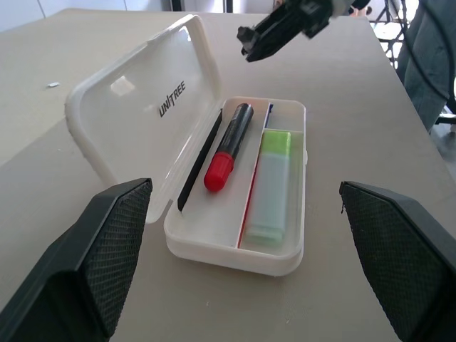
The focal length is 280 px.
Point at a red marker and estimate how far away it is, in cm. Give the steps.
Pixel: (222, 164)
Edges: (220, 143), (238, 152)
Size in pixels = √((238 - 220)² + (152 - 143)²) = 20 px
Real size ≈ 1.7 cm
Depth = focal length · real size / size in pixels = 280 · 1.7 / 20 = 23.8 cm
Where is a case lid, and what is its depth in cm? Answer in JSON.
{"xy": [141, 117], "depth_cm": 17.4}
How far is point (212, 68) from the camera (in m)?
0.277
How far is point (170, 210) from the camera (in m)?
0.182
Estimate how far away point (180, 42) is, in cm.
23.0
